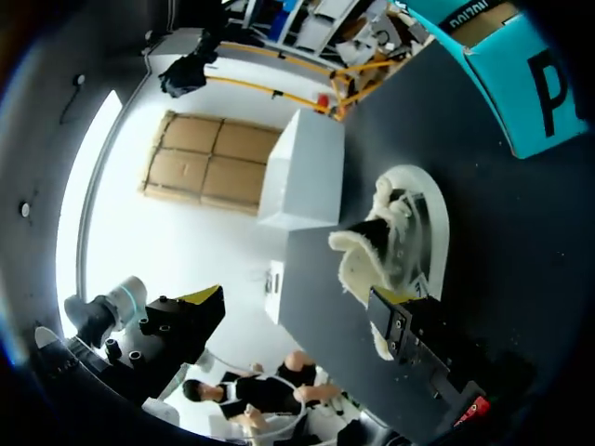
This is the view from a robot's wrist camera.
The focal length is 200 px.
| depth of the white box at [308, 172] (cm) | 45 |
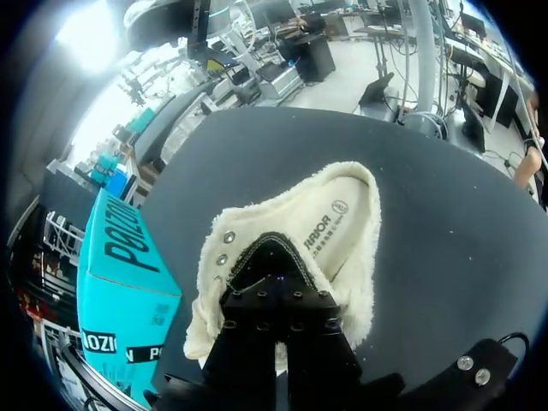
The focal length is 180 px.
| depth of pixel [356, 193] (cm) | 15 |
